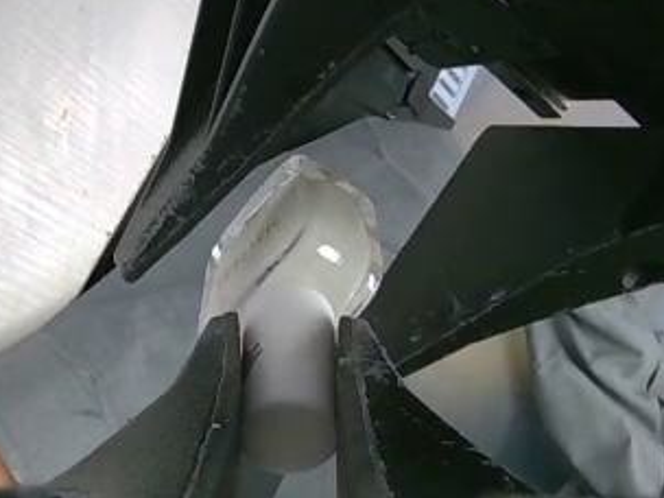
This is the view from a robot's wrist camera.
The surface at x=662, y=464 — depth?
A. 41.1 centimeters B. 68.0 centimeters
B. 68.0 centimeters
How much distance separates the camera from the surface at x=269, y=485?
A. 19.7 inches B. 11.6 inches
A. 19.7 inches
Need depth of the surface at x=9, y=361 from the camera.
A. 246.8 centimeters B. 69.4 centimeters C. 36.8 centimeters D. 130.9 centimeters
C. 36.8 centimeters
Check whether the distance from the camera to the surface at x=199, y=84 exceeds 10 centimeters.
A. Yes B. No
A. Yes
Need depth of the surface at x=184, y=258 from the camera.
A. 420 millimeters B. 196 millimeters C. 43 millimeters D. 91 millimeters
A. 420 millimeters
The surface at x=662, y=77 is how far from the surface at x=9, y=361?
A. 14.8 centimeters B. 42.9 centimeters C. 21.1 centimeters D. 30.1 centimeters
D. 30.1 centimeters
